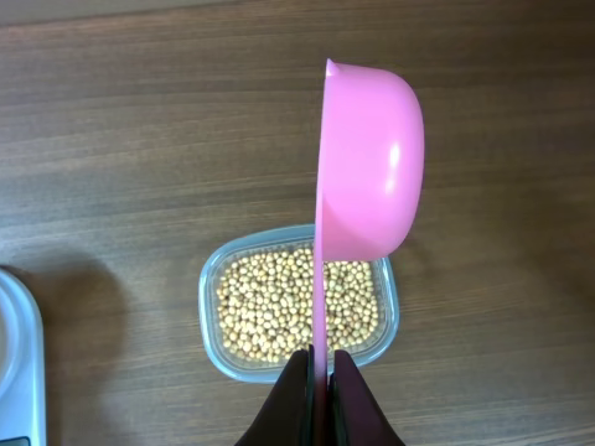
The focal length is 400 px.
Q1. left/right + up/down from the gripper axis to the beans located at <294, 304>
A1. It's 2.5 centimetres left and 13.6 centimetres down.

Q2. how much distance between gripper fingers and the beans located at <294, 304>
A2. My estimate: 25.5 centimetres.

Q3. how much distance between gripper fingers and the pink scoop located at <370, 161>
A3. My estimate: 5.5 centimetres.

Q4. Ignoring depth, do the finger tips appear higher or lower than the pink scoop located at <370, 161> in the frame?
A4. The finger tips are lower in the frame.

